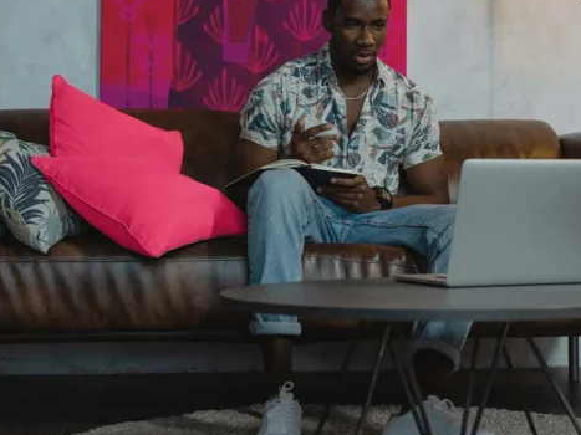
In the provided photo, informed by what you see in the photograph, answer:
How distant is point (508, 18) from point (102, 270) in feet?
5.81

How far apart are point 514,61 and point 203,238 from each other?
4.97 feet

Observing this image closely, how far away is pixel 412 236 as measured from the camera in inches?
91.1

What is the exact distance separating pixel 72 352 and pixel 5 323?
3.03 feet

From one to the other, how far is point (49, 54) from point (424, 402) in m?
1.95

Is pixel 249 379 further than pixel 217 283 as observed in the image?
Yes

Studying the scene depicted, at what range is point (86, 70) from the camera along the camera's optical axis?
3275mm

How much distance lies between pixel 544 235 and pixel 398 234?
2.86ft

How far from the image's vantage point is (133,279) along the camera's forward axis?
2.32 m

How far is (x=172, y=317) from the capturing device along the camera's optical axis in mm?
2327

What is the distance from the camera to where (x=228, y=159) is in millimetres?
2940

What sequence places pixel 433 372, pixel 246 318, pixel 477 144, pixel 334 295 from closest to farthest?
pixel 334 295 → pixel 433 372 → pixel 246 318 → pixel 477 144

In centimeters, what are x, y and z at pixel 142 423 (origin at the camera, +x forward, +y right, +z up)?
(225, -34, -47)

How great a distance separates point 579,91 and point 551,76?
4.3 inches

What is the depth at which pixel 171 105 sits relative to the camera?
3246mm

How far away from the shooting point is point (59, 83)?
2.72m

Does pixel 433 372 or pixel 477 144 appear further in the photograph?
pixel 477 144

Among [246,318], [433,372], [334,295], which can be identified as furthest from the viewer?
[246,318]

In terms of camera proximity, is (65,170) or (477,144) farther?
(477,144)

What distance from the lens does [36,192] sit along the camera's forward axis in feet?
7.72

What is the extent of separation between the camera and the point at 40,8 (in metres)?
3.27

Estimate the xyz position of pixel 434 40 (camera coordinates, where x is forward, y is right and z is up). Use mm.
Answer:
(3347, 492, 604)

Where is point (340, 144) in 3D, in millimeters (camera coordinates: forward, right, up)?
(2678, 135, 198)
